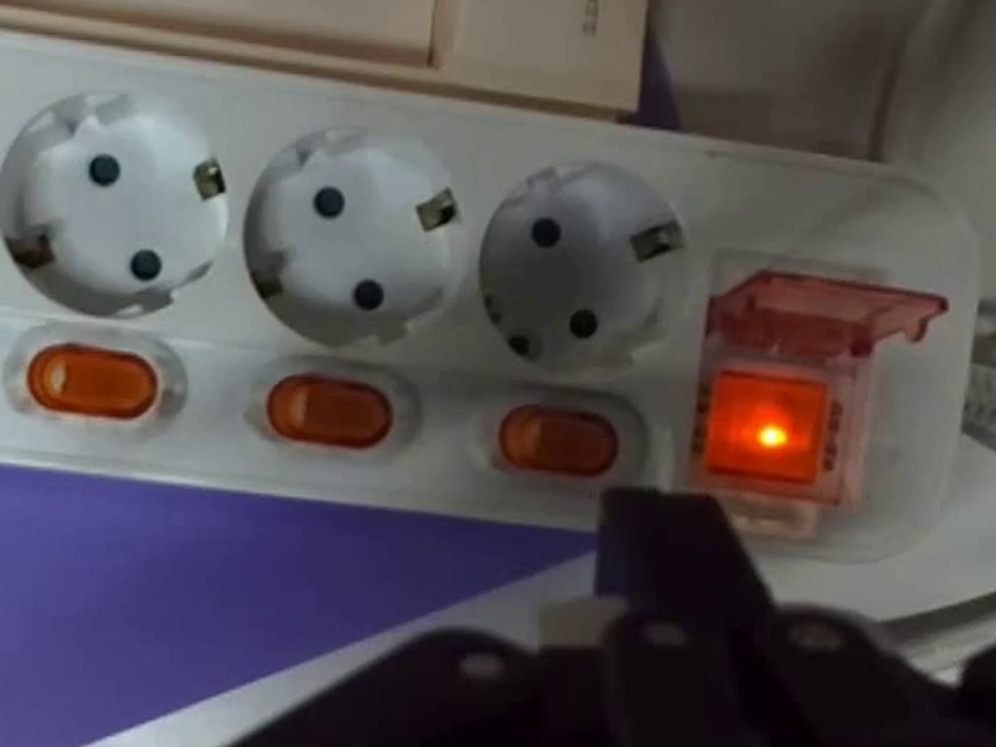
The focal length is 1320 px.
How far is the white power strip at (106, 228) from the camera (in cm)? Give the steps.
Actual size ≈ 7.3 cm
Opposite edges: (76, 468), (129, 53)
Size in pixels = √((129 − 76)² + (468 − 53)²) = 418 px
Depth = focal length × actual size ÷ size in pixels = 1320 × 7.3 ÷ 418 = 23.1 cm
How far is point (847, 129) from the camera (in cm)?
28.6
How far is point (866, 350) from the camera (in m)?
0.237
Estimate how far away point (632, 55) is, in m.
0.249
